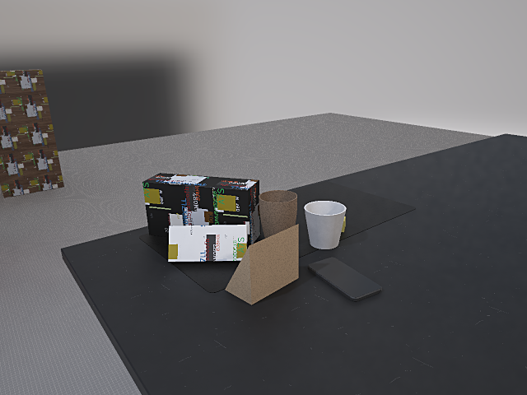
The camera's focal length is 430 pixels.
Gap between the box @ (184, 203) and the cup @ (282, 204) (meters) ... 0.013 m
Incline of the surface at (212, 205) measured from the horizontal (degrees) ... 90°
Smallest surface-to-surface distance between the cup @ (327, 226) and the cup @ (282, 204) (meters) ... 0.015 m
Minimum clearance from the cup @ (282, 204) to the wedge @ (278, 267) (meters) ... 0.078 m
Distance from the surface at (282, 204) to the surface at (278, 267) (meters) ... 0.166 m
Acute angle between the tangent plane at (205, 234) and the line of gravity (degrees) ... 29°
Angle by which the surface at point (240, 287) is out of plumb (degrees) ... 0°
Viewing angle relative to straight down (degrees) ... 71°
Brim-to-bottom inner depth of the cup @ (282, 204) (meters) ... 0.106 m
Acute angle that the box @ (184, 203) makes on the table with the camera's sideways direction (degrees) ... 18°
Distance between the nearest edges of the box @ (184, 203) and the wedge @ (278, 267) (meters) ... 0.098 m
